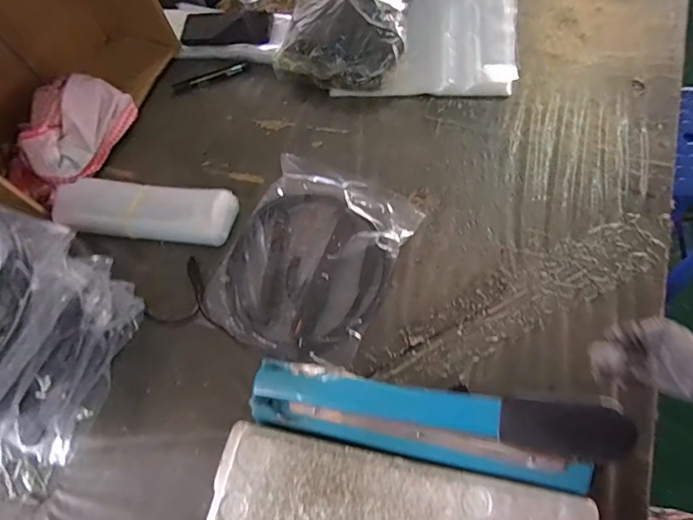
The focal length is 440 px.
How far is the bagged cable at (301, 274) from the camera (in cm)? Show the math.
Edge pixels: (353, 177), (265, 355)
Physical span: about 28.4 cm
Apparent span = sqrt((353 - 265)^2 + (355 - 177)^2) = 199 px
Depth = focal length * physical span / apparent span = 440 * 28.4 / 199 = 62.8 cm
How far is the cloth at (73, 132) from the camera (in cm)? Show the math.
Edge pixels: (103, 80), (24, 193)
Physical span: about 22.7 cm
Apparent span = sqrt((103 - 24)^2 + (193 - 80)^2) = 138 px
Depth = focal length * physical span / apparent span = 440 * 22.7 / 138 = 72.4 cm
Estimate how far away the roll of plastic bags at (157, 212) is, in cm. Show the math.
Edge pixels: (52, 204), (236, 219)
Physical span: about 28.7 cm
Apparent span = sqrt((236 - 52)^2 + (219 - 204)^2) = 185 px
Depth = focal length * physical span / apparent span = 440 * 28.7 / 185 = 68.3 cm
